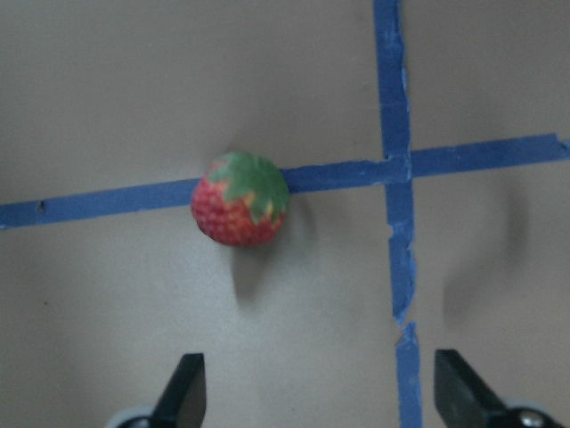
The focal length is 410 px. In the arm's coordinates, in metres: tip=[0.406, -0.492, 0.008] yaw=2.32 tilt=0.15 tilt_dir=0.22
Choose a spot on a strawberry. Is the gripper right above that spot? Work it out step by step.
Strawberry: pixel (240, 200)
Going straight down, the gripper lands at: (317, 349)
Offset right in the picture ≈ -0.025 m
Offset up in the picture ≈ 0.067 m
Picture right, in the arm's axes = (cos(yaw), sin(yaw)) = (cos(2.32), sin(2.32)) = (-0.681, 0.732)
Picture up, in the arm's axes = (-sin(yaw), cos(yaw)) = (-0.732, -0.681)
Move = offset right × picture right + offset up × picture up = -0.025 × (-0.681, 0.732) + 0.067 × (-0.732, -0.681) = (-0.032, -0.064) m
New position = tip + move = (0.406, -0.492) + (-0.032, -0.064) = (0.374, -0.556) m
Distance to move = √((-0.032)² + (-0.064)²) = 0.072 m
Lined up (within 0.02 m)? 0.072 ≥ 0.02, so no
